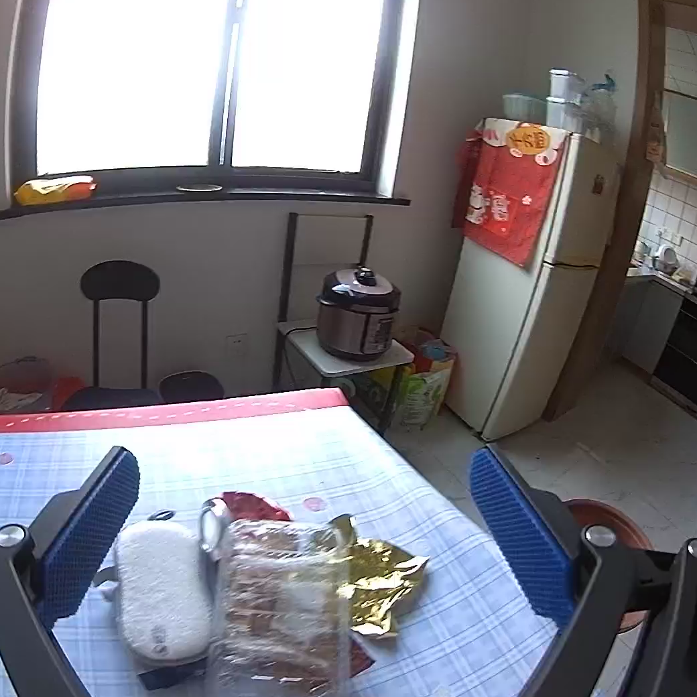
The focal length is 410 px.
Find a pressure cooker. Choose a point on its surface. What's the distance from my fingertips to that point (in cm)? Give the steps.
Where the fingertips would meet: pixel (305, 444), depth ≈ 13.1 cm
Pressure cooker: pixel (358, 315), depth ≈ 130.1 cm
Forward = object depth − fingertip depth = 130.1 − 13.1 = 117.0 cm
Right of the fingertips ≈ 16.7 cm
Down from the fingertips ≈ -10.2 cm
Straight-line distance = √(forward² + right² + down²) = √(117.0² + 16.7² + (-10.2)²) = 118.6 cm
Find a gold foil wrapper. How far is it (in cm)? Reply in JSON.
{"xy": [382, 576], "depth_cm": 39.4}
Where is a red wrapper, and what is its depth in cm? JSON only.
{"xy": [255, 502], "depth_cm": 42.8}
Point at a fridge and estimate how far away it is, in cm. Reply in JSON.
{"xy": [526, 281], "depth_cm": 141.9}
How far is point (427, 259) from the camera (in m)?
1.828
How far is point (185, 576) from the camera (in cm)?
33.1
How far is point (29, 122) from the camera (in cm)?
94.7
